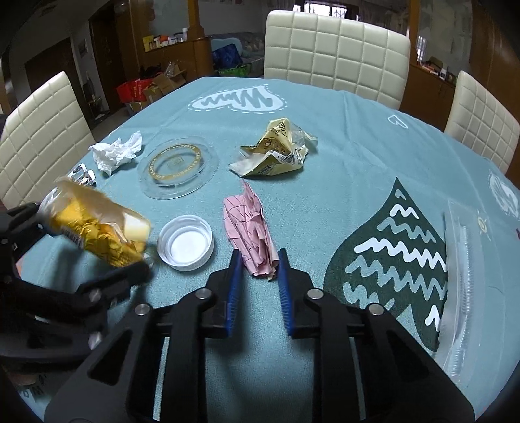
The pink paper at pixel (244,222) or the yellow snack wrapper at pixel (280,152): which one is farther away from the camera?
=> the yellow snack wrapper
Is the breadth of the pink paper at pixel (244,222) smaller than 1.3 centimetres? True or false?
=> false
